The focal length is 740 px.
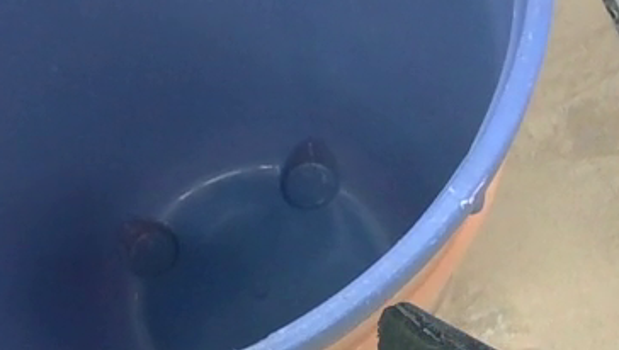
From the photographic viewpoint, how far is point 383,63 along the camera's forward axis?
369mm

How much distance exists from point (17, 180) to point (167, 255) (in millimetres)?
136

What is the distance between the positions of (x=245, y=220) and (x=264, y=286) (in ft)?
0.153

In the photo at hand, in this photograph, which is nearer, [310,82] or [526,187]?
[310,82]

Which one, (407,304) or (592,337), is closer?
(407,304)

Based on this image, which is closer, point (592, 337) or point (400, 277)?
point (400, 277)

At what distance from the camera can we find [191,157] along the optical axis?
0.458m

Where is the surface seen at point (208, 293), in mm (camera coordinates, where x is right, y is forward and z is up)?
(-63, 451, -73)

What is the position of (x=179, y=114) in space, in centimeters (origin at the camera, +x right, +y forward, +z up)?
(-7.6, 42.7, 3.5)

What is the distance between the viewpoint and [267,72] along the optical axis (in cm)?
41.8

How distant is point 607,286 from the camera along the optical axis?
0.446 metres

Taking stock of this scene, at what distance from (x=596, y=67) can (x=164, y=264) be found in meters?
0.303

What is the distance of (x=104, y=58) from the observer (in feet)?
1.201

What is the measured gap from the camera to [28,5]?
319 mm

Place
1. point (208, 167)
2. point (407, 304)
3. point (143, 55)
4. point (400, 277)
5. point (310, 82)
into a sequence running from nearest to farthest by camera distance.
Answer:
1. point (407, 304)
2. point (400, 277)
3. point (143, 55)
4. point (310, 82)
5. point (208, 167)

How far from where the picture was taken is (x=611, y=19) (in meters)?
0.555

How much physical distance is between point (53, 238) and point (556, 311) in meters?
0.286

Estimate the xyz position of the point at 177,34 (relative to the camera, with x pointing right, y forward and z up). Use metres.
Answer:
(-0.068, 0.379, 0.072)

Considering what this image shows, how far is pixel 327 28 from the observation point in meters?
0.378

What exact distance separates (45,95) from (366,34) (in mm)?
157

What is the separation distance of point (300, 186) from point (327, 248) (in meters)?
0.045

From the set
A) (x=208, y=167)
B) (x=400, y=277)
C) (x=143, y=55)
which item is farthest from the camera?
(x=208, y=167)

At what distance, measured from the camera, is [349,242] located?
45.7 cm
